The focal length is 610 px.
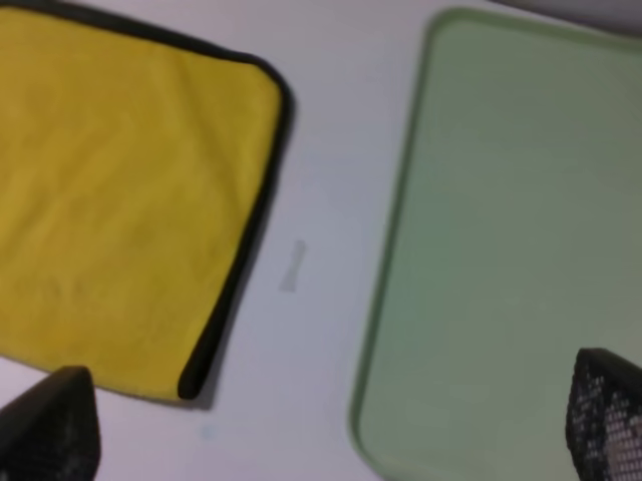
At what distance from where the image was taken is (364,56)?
0.516 metres

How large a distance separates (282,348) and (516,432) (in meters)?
0.165

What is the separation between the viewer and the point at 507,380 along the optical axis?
42.0 centimetres

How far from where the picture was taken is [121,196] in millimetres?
452

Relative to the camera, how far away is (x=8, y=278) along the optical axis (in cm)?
42.5

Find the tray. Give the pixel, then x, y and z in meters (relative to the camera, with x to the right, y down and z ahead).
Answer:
(512, 229), at (0.142, -0.009, 0.462)

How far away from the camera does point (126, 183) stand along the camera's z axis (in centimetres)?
45.7

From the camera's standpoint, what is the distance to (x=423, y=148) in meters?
0.485

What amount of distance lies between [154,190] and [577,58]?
36.7 cm

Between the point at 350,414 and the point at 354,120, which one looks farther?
the point at 354,120

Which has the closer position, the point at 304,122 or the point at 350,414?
the point at 350,414

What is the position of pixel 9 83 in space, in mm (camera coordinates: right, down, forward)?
(-246, -124, 484)

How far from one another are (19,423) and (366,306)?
0.358m

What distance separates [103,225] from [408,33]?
11.72 inches

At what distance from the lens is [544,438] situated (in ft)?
1.336

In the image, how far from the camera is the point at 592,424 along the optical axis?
4.22 inches

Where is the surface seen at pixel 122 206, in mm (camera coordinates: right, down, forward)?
(-147, -25, 449)
